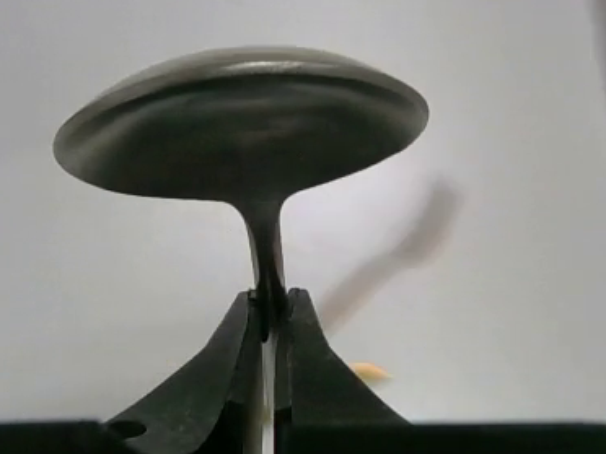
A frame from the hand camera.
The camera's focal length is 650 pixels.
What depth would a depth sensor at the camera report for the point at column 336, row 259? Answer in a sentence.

The point at column 336, row 259 sits about 420mm away.

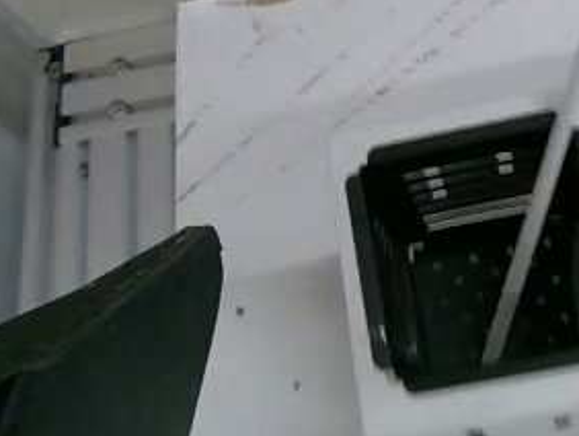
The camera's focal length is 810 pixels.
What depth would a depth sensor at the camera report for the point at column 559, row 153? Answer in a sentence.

The point at column 559, row 153 sits about 260mm away.

